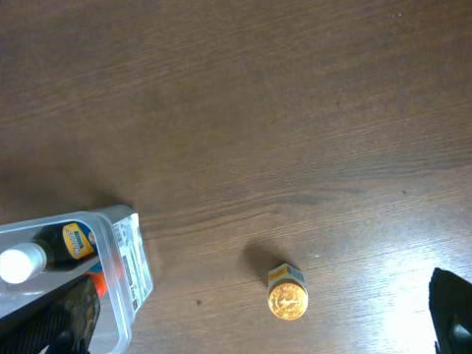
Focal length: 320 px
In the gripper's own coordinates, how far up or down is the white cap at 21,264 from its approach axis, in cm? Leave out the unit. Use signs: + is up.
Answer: -10.0
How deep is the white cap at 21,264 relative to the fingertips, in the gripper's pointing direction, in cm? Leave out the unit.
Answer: 13.0
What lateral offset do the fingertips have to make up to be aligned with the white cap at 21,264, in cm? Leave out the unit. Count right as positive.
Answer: -18.7
